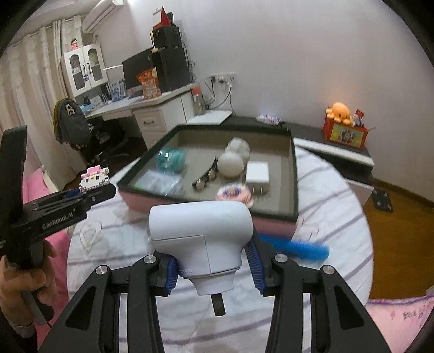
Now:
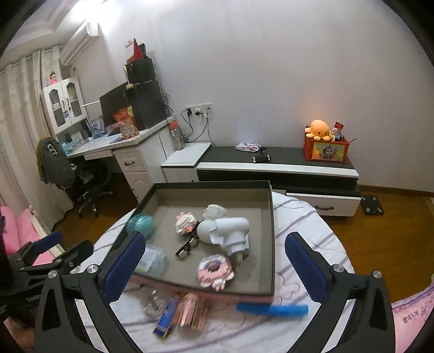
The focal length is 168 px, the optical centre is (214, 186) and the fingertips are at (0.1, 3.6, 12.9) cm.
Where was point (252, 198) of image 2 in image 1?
[274, 146]
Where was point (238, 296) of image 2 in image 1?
[257, 218]
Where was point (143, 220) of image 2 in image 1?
[163, 152]
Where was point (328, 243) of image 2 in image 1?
[345, 196]
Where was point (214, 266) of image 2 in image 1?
[233, 192]
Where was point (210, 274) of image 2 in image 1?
[229, 198]
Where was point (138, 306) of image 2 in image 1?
[143, 235]
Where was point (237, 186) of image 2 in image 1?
[260, 131]
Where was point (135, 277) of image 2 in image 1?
[149, 199]
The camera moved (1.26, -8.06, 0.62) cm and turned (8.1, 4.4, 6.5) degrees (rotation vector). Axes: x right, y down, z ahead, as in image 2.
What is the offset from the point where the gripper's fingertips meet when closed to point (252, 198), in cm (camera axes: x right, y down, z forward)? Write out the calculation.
In image 1: (274, 146)
Lens distortion: too large to triangulate
Estimated depth ≈ 36.0 cm
Right of the camera ≈ 8.4 cm
Down from the camera ≈ 2.7 cm
Offset = (right, down, depth) - fingertips = (8.4, 2.7, 36.0) - (0.1, 3.6, 12.9) = (8.3, -0.9, 23.1) cm
Between the fingers? no
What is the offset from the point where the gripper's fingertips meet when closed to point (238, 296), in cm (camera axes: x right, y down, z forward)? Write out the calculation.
In image 1: (257, 218)
Lens distortion: too large to triangulate
Estimated depth ≈ 17.3 cm
Right of the camera ≈ 2.9 cm
Down from the camera ≈ 13.5 cm
Offset = (right, down, depth) - fingertips = (2.9, 13.5, 17.3) - (0.1, 3.6, 12.9) = (2.8, 9.9, 4.4) cm
Between the fingers? no
